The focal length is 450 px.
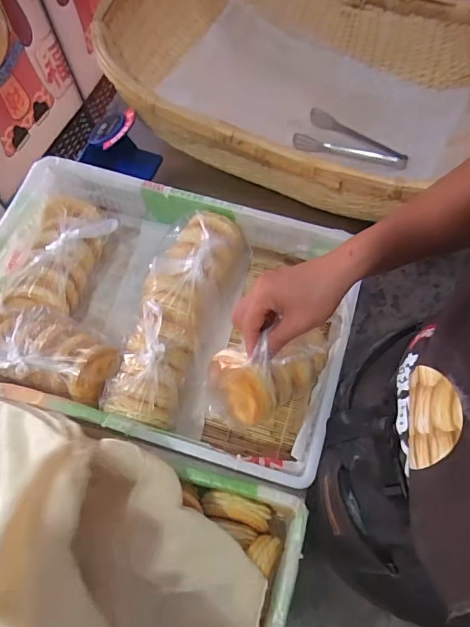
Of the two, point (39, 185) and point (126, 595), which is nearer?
point (126, 595)

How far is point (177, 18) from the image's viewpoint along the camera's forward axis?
41.37 inches

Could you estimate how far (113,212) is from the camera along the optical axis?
896 mm

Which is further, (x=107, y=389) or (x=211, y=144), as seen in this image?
(x=211, y=144)

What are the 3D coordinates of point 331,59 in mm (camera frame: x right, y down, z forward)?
(222, -581, 1033)

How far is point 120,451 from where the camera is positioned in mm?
556

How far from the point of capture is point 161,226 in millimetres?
860

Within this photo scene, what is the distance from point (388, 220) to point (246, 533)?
0.44 m

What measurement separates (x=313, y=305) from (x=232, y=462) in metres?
0.26

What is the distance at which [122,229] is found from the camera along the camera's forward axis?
0.91 metres

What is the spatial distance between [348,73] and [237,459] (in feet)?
2.98

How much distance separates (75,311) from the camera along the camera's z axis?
0.78m

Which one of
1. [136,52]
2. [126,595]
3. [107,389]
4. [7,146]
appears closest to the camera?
[126,595]

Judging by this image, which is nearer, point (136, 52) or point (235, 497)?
point (235, 497)

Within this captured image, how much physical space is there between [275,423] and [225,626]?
0.946 ft

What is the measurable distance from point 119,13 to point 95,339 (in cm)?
69.9

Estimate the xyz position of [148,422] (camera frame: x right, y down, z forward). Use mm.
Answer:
(-124, 158, 654)

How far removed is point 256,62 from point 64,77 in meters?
0.87

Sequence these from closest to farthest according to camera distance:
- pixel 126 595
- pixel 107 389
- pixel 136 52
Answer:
1. pixel 126 595
2. pixel 107 389
3. pixel 136 52

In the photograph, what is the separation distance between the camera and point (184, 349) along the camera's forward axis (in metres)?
0.70

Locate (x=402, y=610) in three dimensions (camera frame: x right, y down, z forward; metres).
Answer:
(0.226, 0.398, 0.579)

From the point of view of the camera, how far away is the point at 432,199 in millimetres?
476

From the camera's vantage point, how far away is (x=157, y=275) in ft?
2.39
